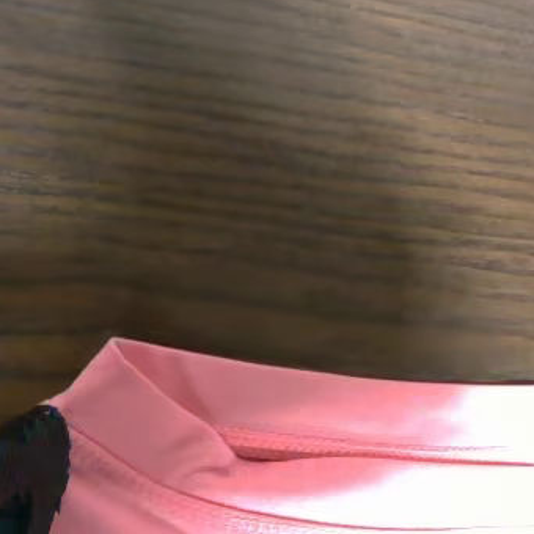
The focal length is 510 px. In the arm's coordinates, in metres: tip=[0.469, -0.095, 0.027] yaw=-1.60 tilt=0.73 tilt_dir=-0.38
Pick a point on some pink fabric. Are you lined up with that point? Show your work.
Pink fabric: at (228, 446)
Going straight down, the gripper lands at: (258, 415)
Gap right in the picture ~ -0.007 m
Gap up in the picture ~ -0.007 m
Picture right, in the arm's axes = (cos(yaw), sin(yaw)) = (cos(-1.60), sin(-1.60)) = (-0.029, -1.000)
Picture up, in the arm's axes = (-sin(yaw), cos(yaw)) = (1.000, -0.029)
Move = gap right * picture right + gap up * picture up = -0.007 * (-0.029, -1.000) + (-0.007) * (1.000, -0.029) = (-0.007, 0.007) m
Goal = tip + move = (0.469, -0.095) + (-0.007, 0.007) = (0.462, -0.088) m
Distance to move = sqrt((-0.007)**2 + 0.007**2) = 0.010 m
Lined up (within 0.02 m)? 0.010 < 0.02, so yes
